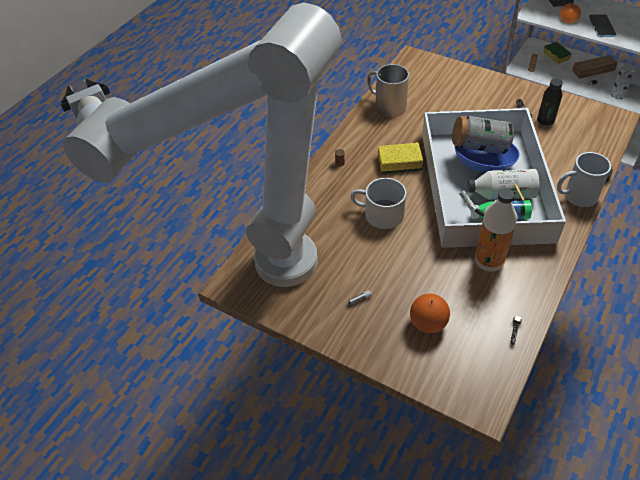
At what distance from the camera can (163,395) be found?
217.8 centimetres

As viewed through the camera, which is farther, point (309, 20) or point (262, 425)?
point (262, 425)

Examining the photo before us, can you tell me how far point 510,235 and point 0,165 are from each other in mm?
2364

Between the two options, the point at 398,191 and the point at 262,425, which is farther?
the point at 262,425

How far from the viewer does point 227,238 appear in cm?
259.5

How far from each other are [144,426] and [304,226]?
1.091 metres

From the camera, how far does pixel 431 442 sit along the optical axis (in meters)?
2.044

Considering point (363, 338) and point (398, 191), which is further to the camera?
point (398, 191)

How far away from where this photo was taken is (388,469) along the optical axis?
1996 millimetres

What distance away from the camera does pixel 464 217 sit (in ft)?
5.124

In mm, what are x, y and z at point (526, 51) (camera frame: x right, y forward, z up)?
(879, 2857, 802)

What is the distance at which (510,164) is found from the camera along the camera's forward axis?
157.8cm

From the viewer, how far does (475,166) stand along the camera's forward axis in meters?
1.582

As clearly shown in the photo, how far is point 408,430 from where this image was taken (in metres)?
2.071

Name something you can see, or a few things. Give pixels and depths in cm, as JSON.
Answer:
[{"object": "mug", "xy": [390, 93], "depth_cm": 174.1}, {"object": "bottle", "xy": [550, 103], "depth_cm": 170.5}]

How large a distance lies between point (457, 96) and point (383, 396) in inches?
37.81

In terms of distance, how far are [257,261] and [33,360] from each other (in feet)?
4.023

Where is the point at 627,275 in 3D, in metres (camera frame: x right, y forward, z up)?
(1.106, 2.413, -0.128)
